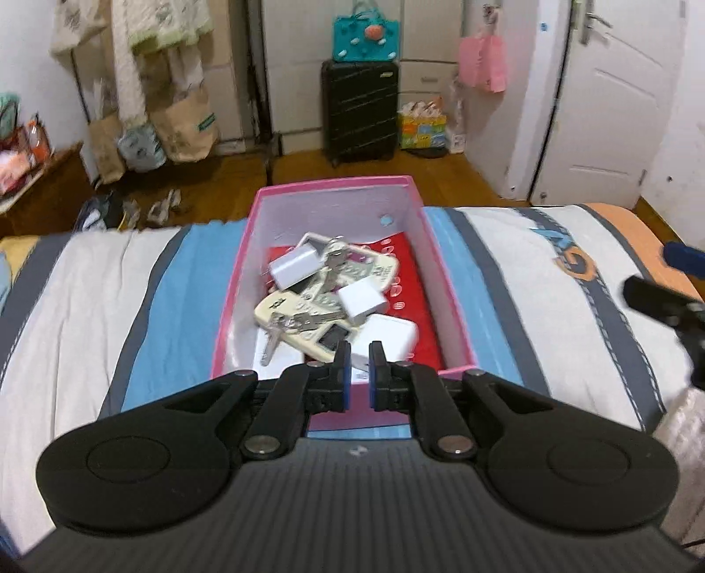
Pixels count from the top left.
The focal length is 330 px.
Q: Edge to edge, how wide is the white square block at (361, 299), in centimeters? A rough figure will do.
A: 4 cm
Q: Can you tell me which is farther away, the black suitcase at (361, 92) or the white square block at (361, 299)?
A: the black suitcase
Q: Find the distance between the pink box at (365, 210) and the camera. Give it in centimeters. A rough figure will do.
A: 44 cm
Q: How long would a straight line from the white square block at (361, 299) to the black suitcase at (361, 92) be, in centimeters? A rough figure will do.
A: 127 cm
